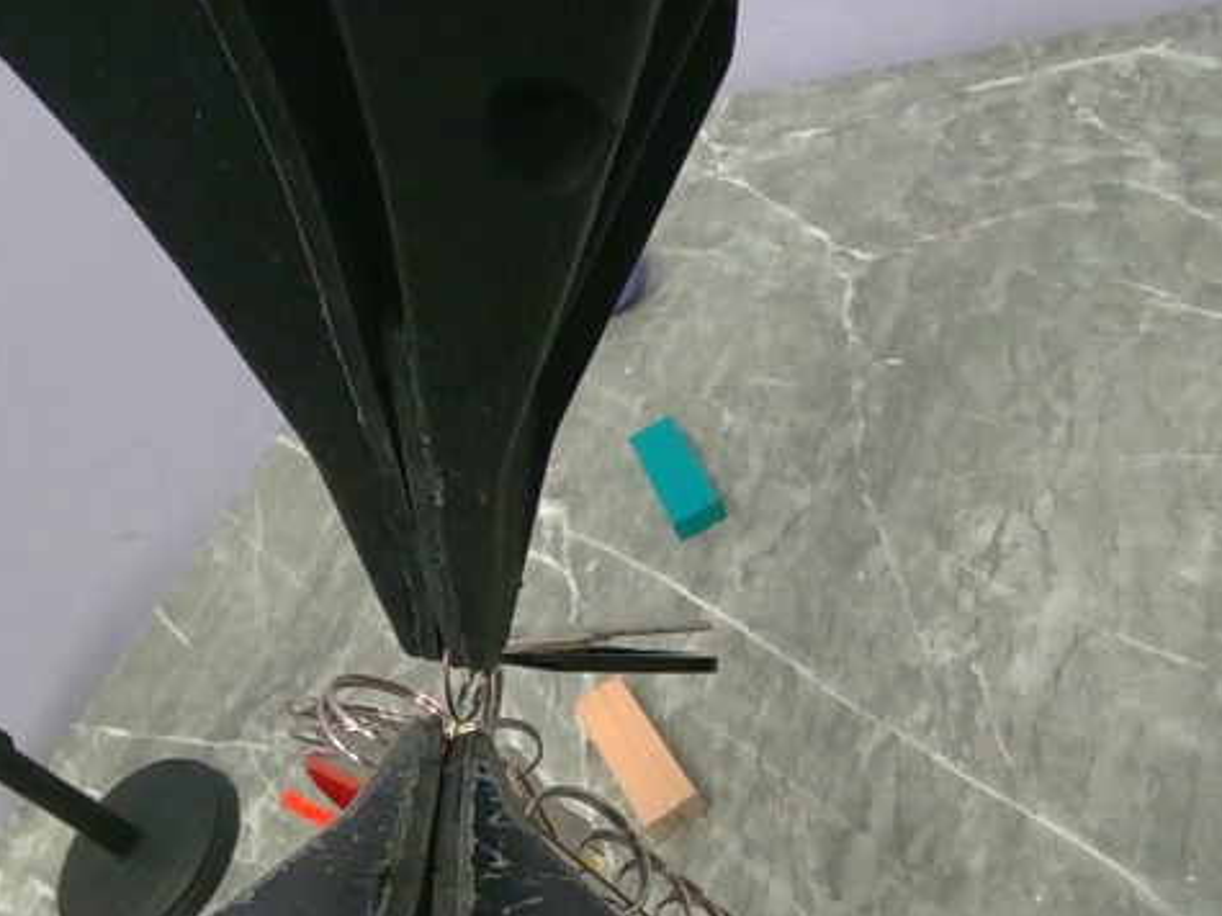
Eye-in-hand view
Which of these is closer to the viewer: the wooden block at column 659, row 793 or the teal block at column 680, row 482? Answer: wooden block
